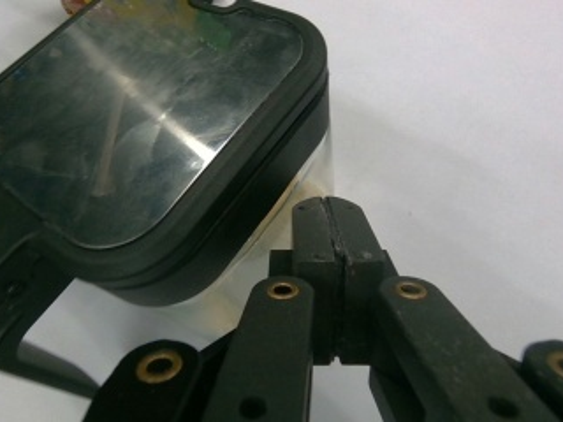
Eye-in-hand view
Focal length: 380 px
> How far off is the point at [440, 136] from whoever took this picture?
roughly 7 inches
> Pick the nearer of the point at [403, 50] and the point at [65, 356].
the point at [65, 356]
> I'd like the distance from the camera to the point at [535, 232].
roughly 6 inches
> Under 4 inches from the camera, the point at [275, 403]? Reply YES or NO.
YES
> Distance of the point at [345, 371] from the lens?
roughly 5 inches
